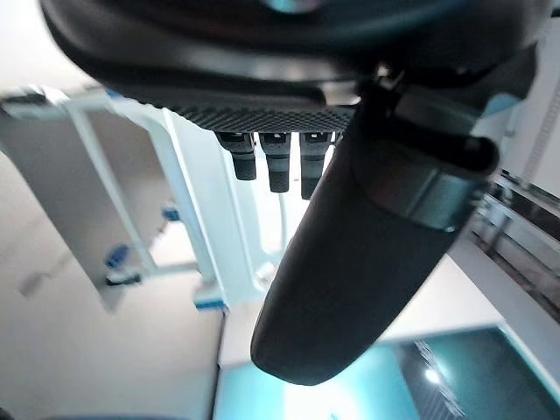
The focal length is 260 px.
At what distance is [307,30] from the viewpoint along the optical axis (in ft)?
0.131

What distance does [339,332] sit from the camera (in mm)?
67

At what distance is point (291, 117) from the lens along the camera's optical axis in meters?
0.069

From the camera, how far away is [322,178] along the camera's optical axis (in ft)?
0.199

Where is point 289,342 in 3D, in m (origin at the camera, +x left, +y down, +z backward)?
(0.001, 0.034, -0.073)

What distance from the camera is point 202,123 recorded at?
0.081 metres

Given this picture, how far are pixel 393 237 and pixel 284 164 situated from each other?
0.429ft

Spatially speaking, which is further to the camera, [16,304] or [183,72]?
[16,304]

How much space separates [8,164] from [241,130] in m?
0.994

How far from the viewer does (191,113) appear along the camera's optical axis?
68mm

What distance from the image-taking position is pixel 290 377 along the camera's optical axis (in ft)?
0.261

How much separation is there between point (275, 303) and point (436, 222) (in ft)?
0.140

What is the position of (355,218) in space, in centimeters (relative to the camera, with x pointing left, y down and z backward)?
(-1.3, 0.0, -5.3)

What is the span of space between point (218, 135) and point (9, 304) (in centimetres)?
95.4

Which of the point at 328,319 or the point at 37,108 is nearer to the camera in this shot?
the point at 328,319

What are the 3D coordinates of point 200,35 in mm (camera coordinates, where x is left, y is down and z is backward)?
(14, -29, -42)

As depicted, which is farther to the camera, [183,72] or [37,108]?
[37,108]

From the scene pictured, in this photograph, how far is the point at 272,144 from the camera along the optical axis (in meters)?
0.147

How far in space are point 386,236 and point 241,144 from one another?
4.46 inches

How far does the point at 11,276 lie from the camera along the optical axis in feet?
2.315

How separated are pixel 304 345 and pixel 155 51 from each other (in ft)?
0.239
